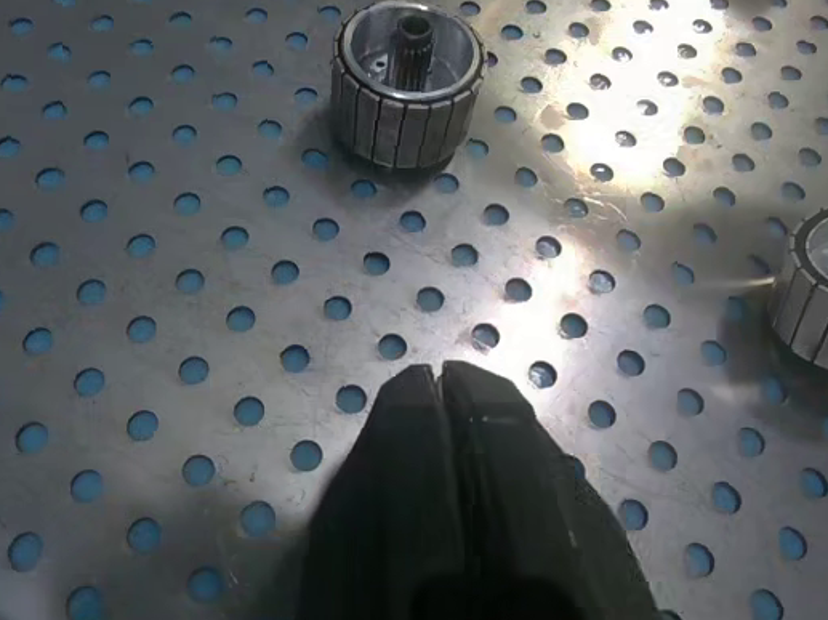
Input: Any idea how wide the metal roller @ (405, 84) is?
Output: 3.4cm
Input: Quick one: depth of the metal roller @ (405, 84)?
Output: 14.7cm
